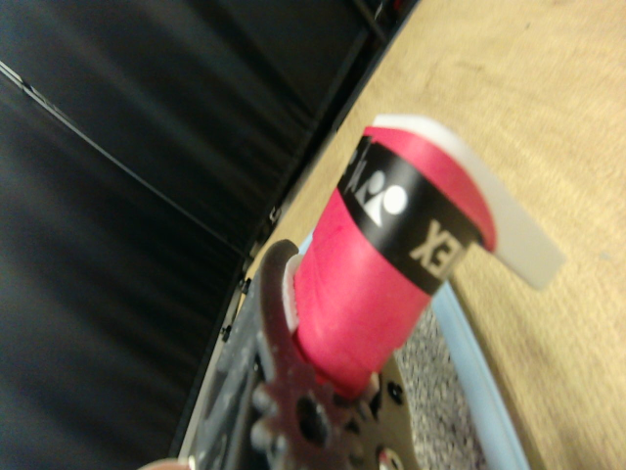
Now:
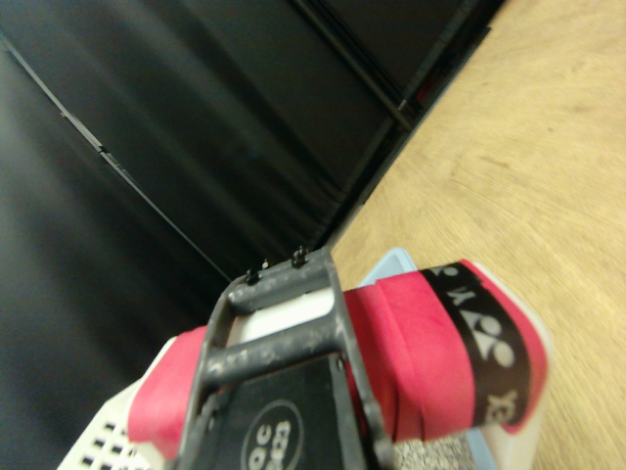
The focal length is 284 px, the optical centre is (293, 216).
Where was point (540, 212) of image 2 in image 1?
[511, 112]
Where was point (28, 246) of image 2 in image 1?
out of view
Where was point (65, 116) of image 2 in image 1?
out of view
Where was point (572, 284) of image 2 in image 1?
[537, 176]
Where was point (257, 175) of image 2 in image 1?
[223, 104]
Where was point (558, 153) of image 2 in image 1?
[534, 49]
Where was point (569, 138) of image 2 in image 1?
[546, 33]
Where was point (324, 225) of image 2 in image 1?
[298, 156]
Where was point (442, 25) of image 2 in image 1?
out of view
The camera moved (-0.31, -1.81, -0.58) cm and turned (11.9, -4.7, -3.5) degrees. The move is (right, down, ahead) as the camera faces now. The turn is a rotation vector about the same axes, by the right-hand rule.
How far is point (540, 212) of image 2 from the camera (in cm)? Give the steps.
In image 1: (511, 112)
Lens distortion: small
Without the rotation = (511, 112) rotated by (-11.9, 4.7, 3.5) degrees = (543, 184)
Parallax in y = 184 − 212 = -28 px
Pixels from centre = 184 − 216 = -32 px
Depth = (focal length × move down − pixels from centre × move ahead) / parallax = (284 × (-1.81) − (-32) × (-0.58)) / (-28) = (-514.04 − 18.56) / (-28) = -532.6 / (-28) = 19.0 cm
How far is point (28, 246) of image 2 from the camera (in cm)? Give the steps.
In image 1: out of view, so can't triangulate
Depth by eye ≈ 48.9 cm
